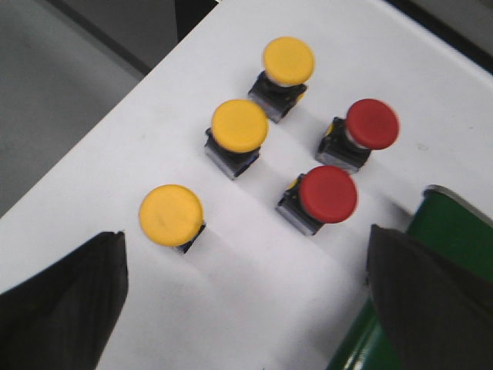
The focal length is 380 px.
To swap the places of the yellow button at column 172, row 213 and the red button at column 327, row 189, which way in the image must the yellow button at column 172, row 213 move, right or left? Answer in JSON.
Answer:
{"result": "right"}
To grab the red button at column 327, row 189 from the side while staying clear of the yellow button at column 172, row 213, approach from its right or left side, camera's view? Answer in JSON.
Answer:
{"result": "right"}
